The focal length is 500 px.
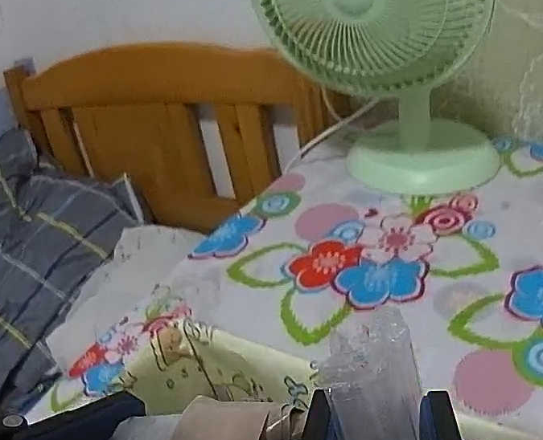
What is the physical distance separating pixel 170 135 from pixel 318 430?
0.865m

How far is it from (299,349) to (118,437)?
22.3cm

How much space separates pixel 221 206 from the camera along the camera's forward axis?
935 millimetres

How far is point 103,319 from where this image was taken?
54.3 cm

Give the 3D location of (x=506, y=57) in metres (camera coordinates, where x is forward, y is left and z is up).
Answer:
(0.533, -0.274, 0.207)

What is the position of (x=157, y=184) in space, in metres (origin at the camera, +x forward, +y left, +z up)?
(1.010, 0.238, 0.076)

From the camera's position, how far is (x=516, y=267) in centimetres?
36.9

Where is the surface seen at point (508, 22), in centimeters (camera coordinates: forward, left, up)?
(50.9, -26.6, 24.6)

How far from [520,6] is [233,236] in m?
0.418

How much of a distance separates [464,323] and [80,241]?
0.753 meters

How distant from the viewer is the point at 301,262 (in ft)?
1.420

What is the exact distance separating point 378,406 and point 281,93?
2.123ft

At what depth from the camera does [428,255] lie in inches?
16.00

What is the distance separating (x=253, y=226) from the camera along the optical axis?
0.499 m

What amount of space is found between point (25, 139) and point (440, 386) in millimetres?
1223

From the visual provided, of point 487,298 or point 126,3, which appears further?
point 126,3

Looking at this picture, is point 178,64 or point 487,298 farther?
point 178,64

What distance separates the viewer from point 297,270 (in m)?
0.424

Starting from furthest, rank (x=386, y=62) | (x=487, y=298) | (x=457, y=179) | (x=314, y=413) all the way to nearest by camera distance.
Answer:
(x=457, y=179) → (x=386, y=62) → (x=487, y=298) → (x=314, y=413)

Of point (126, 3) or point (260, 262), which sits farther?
point (126, 3)

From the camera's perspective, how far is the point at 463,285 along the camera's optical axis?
366mm

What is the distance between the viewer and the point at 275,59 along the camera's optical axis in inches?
27.04

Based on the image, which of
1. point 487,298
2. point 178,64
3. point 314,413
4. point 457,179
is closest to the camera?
point 314,413
